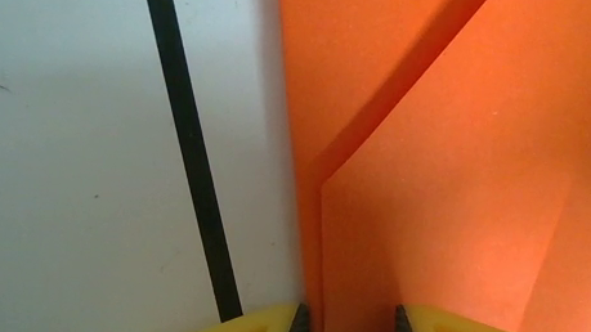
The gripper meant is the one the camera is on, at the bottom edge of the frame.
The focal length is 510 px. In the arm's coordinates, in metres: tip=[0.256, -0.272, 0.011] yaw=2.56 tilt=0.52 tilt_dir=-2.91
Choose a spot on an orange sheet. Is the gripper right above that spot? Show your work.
Orange sheet: pixel (518, 27)
Going straight down, the gripper lands at: (352, 326)
Error right in the image ≈ 0.029 m
Error up in the image ≈ 0.055 m
Image right, in the arm's axes = (cos(yaw), sin(yaw)) = (cos(2.56), sin(2.56)) = (-0.836, 0.549)
Image up, in the arm's axes = (-sin(yaw), cos(yaw)) = (-0.549, -0.836)
Move = error right × image right + error up × image up = 0.029 × (-0.836, 0.549) + 0.055 × (-0.549, -0.836) = (-0.054, -0.030) m
Target = tip + move = (0.256, -0.272) + (-0.054, -0.030) = (0.202, -0.302) m
Distance to move = √((-0.054)² + (-0.030)²) = 0.062 m
Lined up (within 0.02 m)? 0.062 ≥ 0.02, so no
